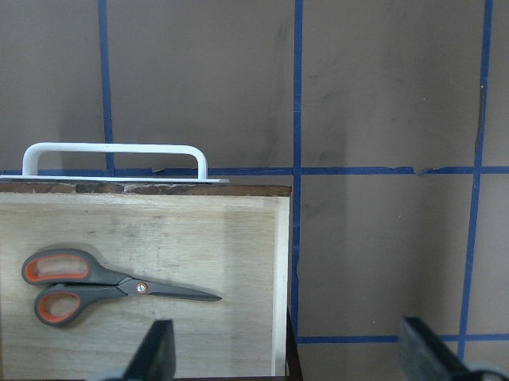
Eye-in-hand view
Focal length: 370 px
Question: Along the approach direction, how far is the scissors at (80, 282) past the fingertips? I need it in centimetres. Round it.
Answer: 20 cm

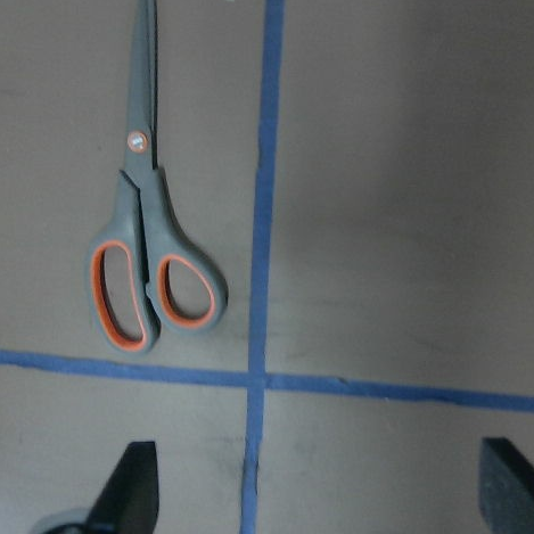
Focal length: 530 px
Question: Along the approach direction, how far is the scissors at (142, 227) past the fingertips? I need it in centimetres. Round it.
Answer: 15 cm

